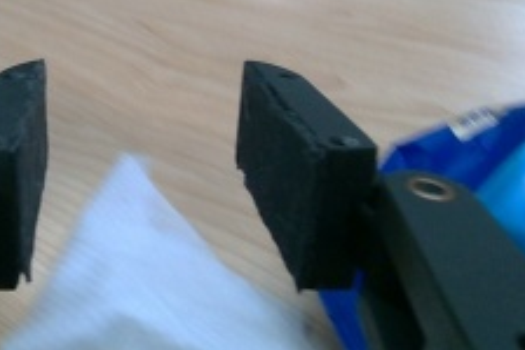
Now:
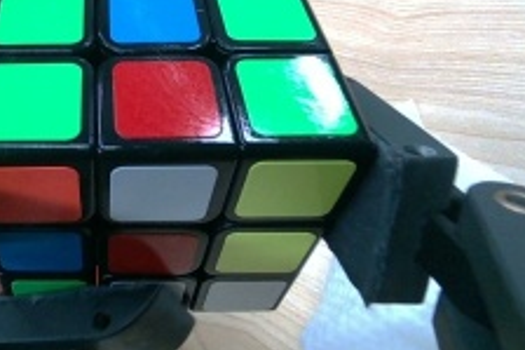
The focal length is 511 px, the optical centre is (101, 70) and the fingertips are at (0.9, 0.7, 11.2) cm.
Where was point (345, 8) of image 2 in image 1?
[119, 63]
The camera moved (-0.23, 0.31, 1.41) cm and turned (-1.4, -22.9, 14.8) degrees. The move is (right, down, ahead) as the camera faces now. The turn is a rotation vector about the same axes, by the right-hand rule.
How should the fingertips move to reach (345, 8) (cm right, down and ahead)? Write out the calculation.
Same point in image 1: (119, 63)
Lens distortion: small, but the parallax is too slight for a reliable depth
Depth by eye ≈ 28.1 cm
Right of the camera = (x − centre x) × depth ÷ focal length = (345 − 101) × 28.1 ÷ 511 = 13.4 cm
Down from the camera = (y − centre y) × depth ÷ focal length = (8 − 70) × 28.1 ÷ 511 = -3.4 cm
Offset = (right, down, depth) − fingertips = (13.4, -3.4, 28.1) − (0.9, 0.7, 11.2) = (12.5, -4.1, 16.9) cm
If I closed now, would that point be between the fingertips? no
